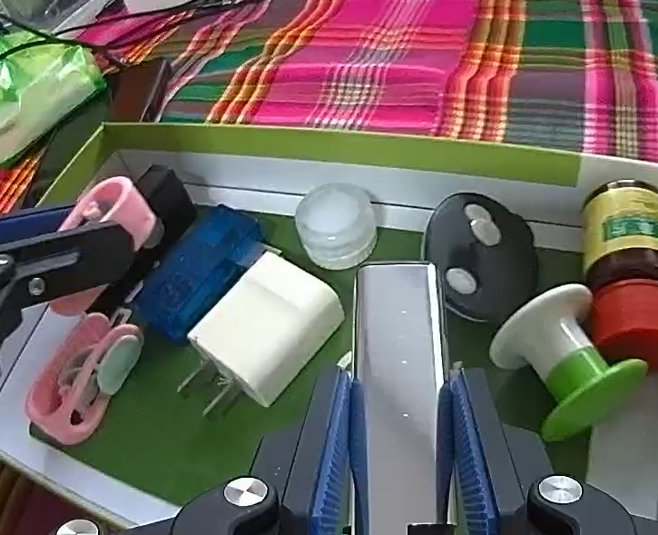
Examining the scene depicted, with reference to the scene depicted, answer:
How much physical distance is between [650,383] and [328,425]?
0.351 ft

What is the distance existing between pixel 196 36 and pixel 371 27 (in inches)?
5.39

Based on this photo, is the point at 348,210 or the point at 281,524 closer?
the point at 281,524

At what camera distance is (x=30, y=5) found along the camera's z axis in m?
0.491

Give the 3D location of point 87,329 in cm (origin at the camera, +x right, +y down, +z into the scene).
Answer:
(-8.7, 2.2, 18.7)

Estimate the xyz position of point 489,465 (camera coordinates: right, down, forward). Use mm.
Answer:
(25, 32, 83)

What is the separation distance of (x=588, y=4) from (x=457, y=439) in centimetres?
30.8

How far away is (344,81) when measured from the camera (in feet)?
0.910

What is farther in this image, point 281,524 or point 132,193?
point 132,193

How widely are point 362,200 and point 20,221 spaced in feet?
0.388

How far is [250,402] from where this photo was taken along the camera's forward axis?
174 millimetres

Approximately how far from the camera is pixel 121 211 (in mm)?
167

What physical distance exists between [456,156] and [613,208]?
56 millimetres

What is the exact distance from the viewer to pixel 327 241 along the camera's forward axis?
7.46 inches

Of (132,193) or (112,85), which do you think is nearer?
(132,193)

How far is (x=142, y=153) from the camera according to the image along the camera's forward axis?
0.241m

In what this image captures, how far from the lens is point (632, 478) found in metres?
0.131

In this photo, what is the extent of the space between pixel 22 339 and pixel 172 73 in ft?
0.699

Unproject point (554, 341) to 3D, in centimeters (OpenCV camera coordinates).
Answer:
(5.9, 2.0, 13.9)

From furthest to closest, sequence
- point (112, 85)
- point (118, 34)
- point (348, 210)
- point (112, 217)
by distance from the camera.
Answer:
point (118, 34) > point (112, 85) > point (348, 210) > point (112, 217)

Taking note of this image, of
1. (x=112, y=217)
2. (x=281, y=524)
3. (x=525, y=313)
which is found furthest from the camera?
(x=112, y=217)

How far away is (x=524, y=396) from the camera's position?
15.5 centimetres

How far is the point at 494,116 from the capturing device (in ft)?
0.791
